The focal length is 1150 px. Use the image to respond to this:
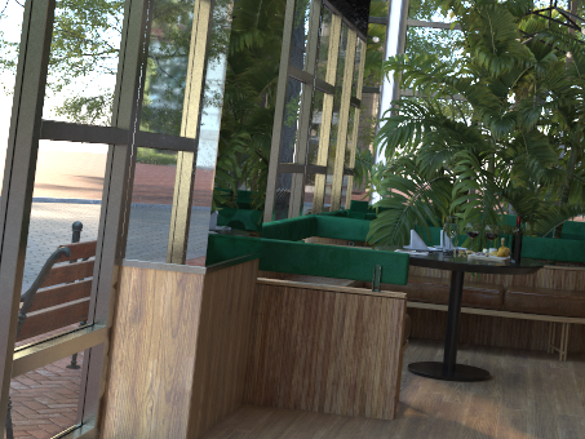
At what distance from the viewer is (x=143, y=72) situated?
5.15 meters

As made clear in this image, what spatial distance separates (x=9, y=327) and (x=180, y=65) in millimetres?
1465

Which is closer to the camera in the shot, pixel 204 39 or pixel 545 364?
pixel 204 39

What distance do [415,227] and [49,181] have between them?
469 cm

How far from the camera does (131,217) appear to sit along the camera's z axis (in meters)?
5.18

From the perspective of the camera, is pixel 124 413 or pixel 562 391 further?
pixel 562 391

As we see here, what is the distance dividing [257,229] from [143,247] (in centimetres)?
97

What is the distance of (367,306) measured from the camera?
600 centimetres

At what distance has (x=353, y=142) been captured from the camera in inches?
354

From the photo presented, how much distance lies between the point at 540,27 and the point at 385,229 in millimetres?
5140

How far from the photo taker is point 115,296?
521 cm

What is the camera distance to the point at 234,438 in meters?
5.41

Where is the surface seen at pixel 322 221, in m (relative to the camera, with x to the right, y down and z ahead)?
(0.23, 0.01, 8.95)

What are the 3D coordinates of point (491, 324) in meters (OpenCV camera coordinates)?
(1.51, 0.80, 8.73)

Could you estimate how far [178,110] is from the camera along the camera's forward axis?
202 inches

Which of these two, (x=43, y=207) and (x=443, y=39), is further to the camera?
(x=443, y=39)

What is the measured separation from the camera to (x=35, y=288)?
4.52 metres

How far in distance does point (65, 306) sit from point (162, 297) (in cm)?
48

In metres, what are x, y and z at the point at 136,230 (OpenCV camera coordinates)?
(-0.67, 0.04, 5.18)

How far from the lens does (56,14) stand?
435cm

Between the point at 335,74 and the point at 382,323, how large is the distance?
3.46 meters

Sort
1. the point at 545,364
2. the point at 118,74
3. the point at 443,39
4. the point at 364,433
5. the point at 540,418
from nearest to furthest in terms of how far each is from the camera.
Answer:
the point at 118,74 → the point at 364,433 → the point at 540,418 → the point at 545,364 → the point at 443,39

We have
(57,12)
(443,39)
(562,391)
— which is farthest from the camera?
(443,39)
